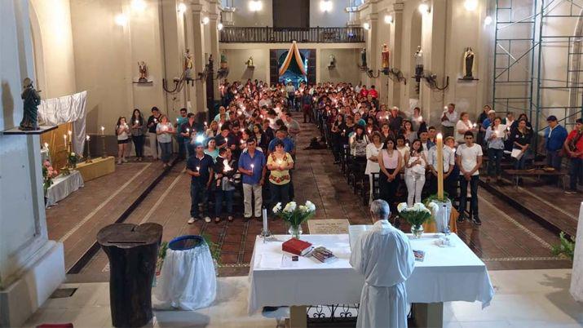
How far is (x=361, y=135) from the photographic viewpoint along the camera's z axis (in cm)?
1370

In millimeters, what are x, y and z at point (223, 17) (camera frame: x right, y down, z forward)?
(-3868, -8366, 35594)

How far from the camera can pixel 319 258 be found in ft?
21.0

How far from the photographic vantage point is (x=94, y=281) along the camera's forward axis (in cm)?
811

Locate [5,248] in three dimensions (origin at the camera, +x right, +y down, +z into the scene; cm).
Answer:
(-307, 90, 668)

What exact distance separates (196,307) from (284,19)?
3401 centimetres

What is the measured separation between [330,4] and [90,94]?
24678mm

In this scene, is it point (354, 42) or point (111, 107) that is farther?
point (354, 42)

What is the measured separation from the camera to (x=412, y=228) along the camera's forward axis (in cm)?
717

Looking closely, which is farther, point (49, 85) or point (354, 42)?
point (354, 42)

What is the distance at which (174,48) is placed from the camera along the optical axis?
1788 cm

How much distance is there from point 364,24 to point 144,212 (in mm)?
22214

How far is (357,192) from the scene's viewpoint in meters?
13.5

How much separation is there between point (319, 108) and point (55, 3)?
1070 cm

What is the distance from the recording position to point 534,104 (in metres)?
16.9

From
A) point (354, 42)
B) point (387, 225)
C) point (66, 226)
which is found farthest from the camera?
point (354, 42)

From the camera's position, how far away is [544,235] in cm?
1035

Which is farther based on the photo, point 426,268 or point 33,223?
point 33,223

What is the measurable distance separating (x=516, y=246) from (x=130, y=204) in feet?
23.3

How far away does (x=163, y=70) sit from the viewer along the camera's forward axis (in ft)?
58.0

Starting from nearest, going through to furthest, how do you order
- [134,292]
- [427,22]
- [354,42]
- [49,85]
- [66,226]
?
[134,292] < [66,226] < [49,85] < [427,22] < [354,42]

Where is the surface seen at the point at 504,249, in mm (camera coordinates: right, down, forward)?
(3300, 1321, 9656)

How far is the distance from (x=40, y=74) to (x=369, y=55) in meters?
17.5
